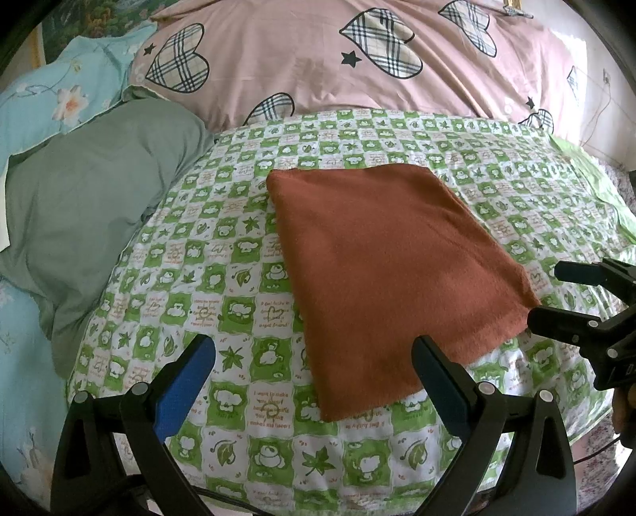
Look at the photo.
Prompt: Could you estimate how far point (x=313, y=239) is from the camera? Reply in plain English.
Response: Point (x=313, y=239) sits 0.245m from the camera.

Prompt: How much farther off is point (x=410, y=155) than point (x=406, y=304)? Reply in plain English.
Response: The offset in depth of point (x=410, y=155) relative to point (x=406, y=304) is 0.206m.

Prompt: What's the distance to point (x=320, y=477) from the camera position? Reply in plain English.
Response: Relative to the camera, point (x=320, y=477) sits at a depth of 0.140m.

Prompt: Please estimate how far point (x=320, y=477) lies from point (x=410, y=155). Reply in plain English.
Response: Measured point to point, point (x=320, y=477) and point (x=410, y=155) are 0.490m apart.

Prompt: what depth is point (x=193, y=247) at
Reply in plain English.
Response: Point (x=193, y=247) is at a depth of 0.320m.

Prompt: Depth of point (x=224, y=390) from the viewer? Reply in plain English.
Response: The camera sees point (x=224, y=390) at a depth of 0.193m.

